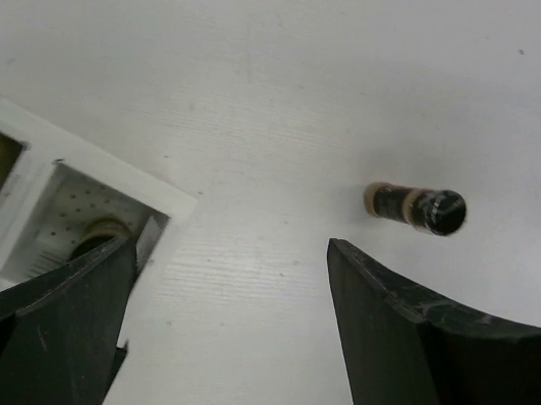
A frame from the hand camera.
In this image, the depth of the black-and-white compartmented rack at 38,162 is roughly 21.7 cm.
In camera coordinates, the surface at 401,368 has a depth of 8.1 cm.
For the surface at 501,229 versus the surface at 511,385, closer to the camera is the surface at 511,385.
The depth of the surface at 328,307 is 45.0 cm.
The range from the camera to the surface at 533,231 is 54.4 cm.
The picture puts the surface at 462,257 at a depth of 50.7 cm.
